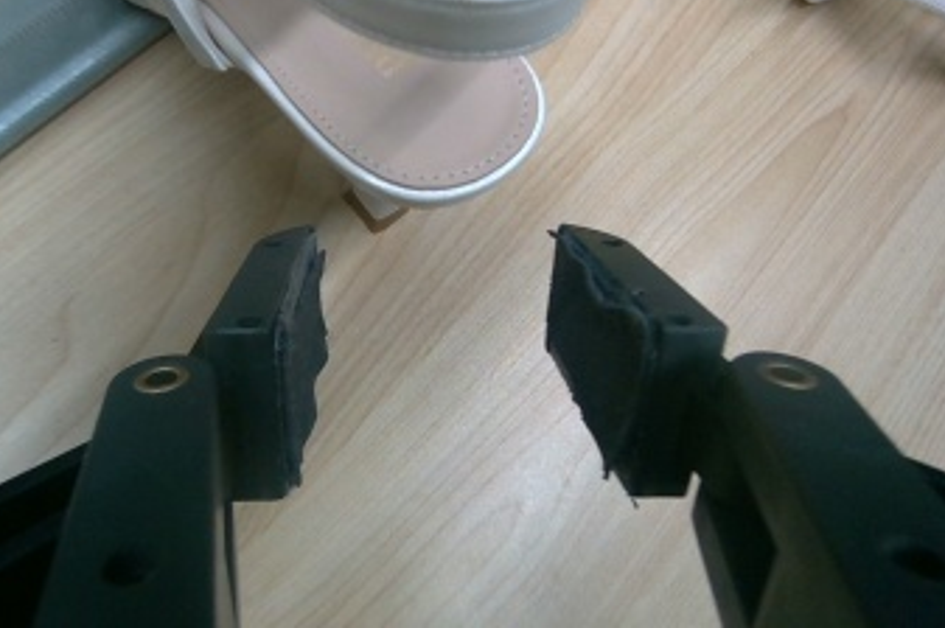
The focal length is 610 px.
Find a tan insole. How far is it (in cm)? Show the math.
Pixel: (430, 119)
Edges: (232, 31), (521, 147)
Size in the image = √((521 − 232)² + (147 − 31)²) = 311 px
True size ≈ 6.7 cm
Depth = focal length × true size ÷ size in the image = 610 × 6.7 ÷ 311 = 13.1 cm
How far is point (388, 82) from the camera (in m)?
0.131
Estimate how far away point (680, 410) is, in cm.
8.0
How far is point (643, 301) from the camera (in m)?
0.082
